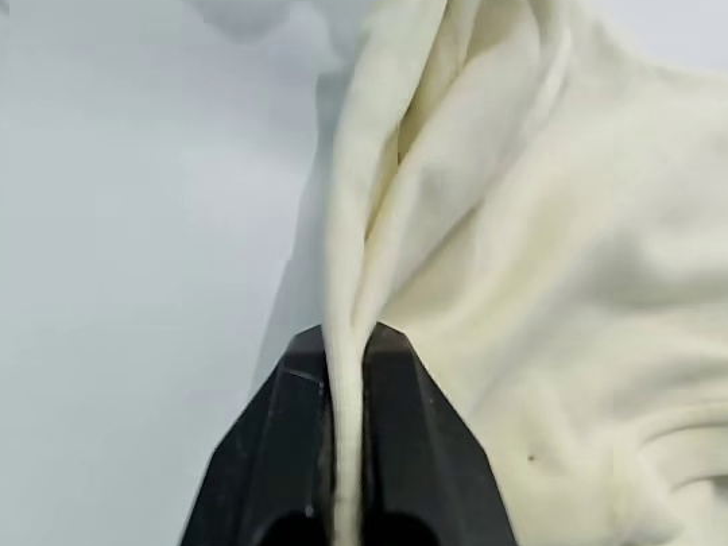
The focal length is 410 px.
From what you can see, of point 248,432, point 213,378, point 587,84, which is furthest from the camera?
point 587,84

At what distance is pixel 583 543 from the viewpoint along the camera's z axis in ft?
0.299

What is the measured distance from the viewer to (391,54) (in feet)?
0.375

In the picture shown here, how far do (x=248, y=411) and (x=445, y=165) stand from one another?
7.6cm

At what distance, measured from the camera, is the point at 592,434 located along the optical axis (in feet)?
0.345

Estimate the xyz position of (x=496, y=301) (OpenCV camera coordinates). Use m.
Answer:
(0.035, 0.008, 0.108)

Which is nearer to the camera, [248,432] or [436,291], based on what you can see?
[248,432]

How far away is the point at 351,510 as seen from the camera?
0.062 meters

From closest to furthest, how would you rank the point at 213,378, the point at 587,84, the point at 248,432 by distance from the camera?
1. the point at 248,432
2. the point at 213,378
3. the point at 587,84

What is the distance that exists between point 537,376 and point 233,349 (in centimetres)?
8.0

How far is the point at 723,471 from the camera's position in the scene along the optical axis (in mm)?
114

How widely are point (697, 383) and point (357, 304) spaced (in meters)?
0.108

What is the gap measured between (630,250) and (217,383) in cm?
12.2

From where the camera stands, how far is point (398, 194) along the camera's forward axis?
101 millimetres

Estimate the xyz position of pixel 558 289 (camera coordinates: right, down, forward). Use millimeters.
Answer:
(53, 5, 113)

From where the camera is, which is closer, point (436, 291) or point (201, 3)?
point (436, 291)

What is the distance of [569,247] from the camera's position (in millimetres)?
118

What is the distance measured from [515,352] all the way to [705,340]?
0.068m

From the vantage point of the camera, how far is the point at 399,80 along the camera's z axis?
0.367ft

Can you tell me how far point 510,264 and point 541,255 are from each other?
10mm

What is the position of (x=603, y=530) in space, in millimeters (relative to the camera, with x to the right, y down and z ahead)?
(56, 60, 93)

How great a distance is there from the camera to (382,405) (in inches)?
2.46
